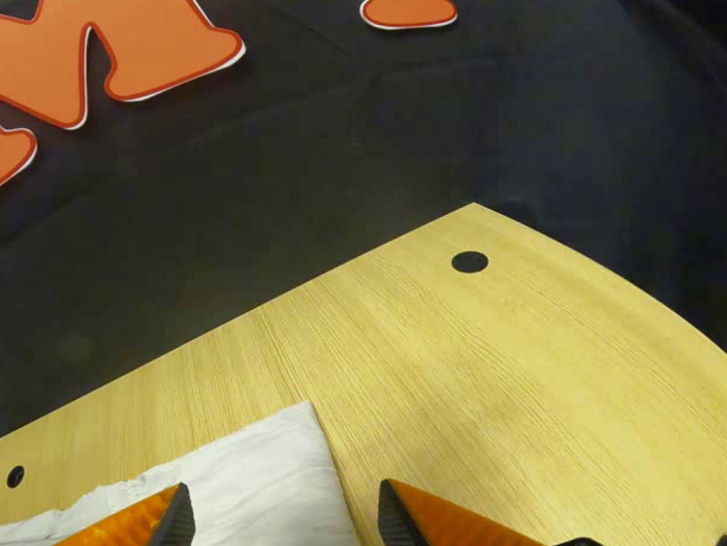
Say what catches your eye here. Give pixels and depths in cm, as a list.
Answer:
- trousers (257,502): 26.4 cm

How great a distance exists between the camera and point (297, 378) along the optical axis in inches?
17.83

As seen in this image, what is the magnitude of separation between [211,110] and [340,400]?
1.304 ft

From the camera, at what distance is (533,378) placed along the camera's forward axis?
368 millimetres

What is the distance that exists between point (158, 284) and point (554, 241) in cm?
58.5

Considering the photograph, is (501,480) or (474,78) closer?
(501,480)

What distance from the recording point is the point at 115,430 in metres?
0.417

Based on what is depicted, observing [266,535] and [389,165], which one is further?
[389,165]

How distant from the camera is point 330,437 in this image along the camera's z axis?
1.213 feet

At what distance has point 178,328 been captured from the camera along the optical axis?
0.519 meters

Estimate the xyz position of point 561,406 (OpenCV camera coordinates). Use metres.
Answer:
(0.211, 0.139, 0.329)

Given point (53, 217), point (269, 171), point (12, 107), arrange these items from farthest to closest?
point (269, 171)
point (53, 217)
point (12, 107)

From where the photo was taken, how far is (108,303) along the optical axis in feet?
1.394

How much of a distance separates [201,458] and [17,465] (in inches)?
18.13

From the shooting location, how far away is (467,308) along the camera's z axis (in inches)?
19.01

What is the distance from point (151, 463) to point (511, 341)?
1.564ft

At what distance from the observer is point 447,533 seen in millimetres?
91

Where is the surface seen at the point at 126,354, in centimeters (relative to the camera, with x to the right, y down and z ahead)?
(-36.2, 13.6, 48.8)
